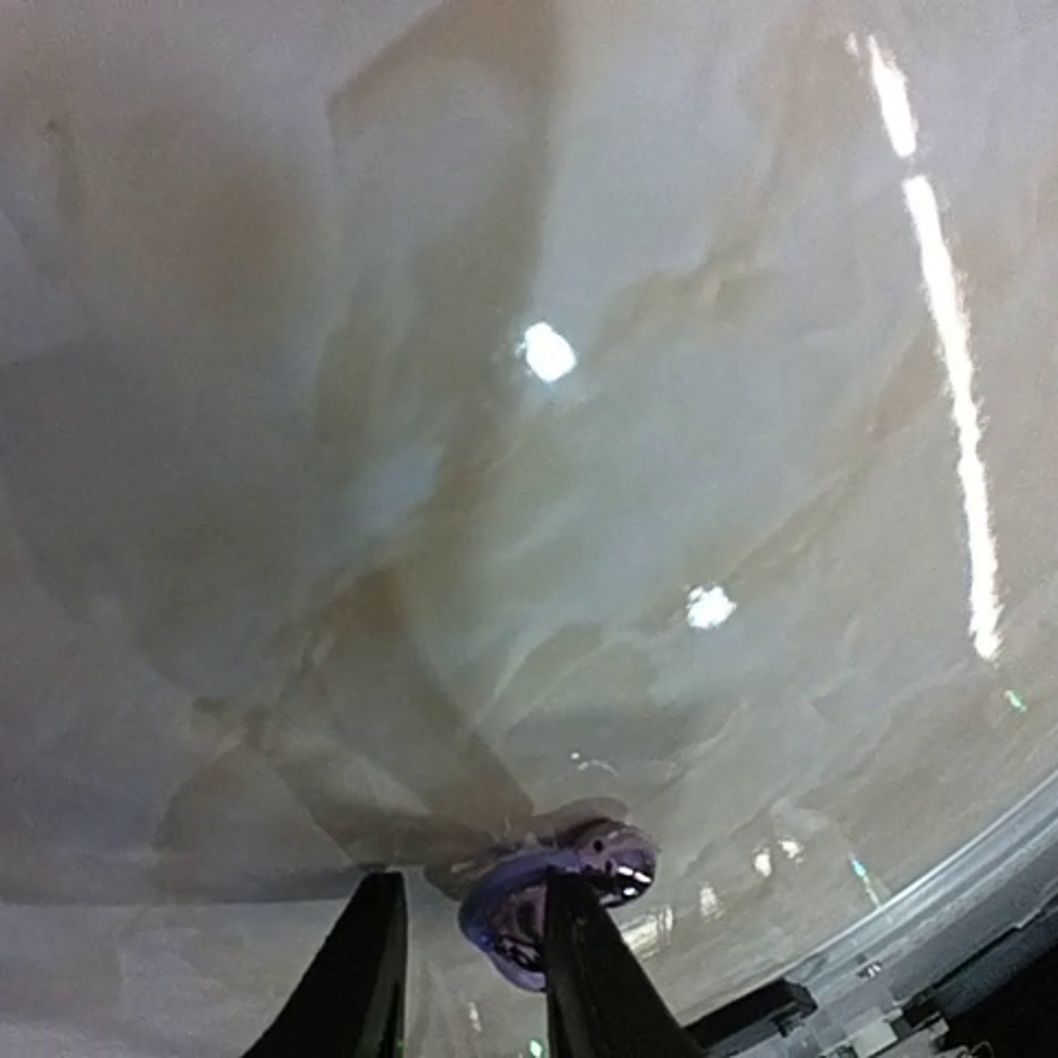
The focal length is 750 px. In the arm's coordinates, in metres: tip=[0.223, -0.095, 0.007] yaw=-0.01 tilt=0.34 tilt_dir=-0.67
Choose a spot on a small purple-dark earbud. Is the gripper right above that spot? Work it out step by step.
Small purple-dark earbud: at (609, 851)
Where the gripper would land: (461, 865)
Gap right in the image ≈ 0.022 m
Gap up in the image ≈ -0.003 m
Image right, in the arm's axes = (cos(yaw), sin(yaw)) = (cos(-0.01), sin(-0.01)) = (1.000, -0.010)
Image up, in the arm's axes = (-sin(yaw), cos(yaw)) = (0.010, 1.000)
Move = gap right · image right + gap up · image up = 0.022 · (1.000, -0.010) + (-0.003) · (0.010, 1.000) = (0.022, -0.003) m
New position = tip + move = (0.223, -0.095) + (0.022, -0.003) = (0.245, -0.098) m
Length of the move = √(0.022² + (-0.003)²) = 0.022 m
Lined up (within 0.02 m)? 0.022 ≥ 0.02, so no
